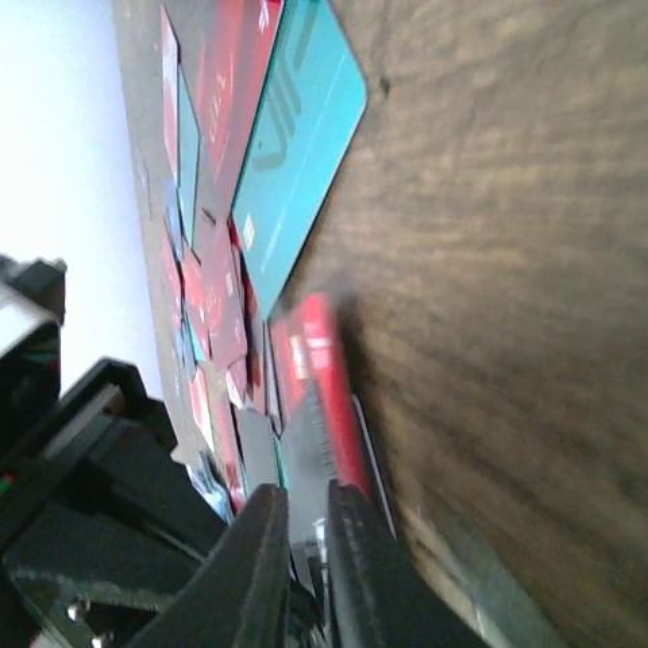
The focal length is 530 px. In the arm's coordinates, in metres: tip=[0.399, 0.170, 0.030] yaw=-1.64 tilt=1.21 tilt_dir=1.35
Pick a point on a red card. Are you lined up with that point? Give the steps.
Red card: pixel (242, 26)
Spot straight below the gripper: (398, 492)
Offset right in the picture ~ -0.084 m
Offset up in the picture ~ 0.097 m
Picture right, in the arm's axes = (cos(yaw), sin(yaw)) = (cos(-1.64), sin(-1.64)) = (-0.069, -0.998)
Picture up, in the arm's axes = (-sin(yaw), cos(yaw)) = (0.998, -0.069)
Move = offset right * picture right + offset up * picture up = -0.084 * (-0.069, -0.998) + 0.097 * (0.998, -0.069) = (0.103, 0.077) m
Target = tip + move = (0.399, 0.170) + (0.103, 0.077) = (0.502, 0.247) m
Distance to move = sqrt(0.103**2 + 0.077**2) = 0.129 m
Lined up (within 0.02 m)? 0.129 >= 0.02, so no
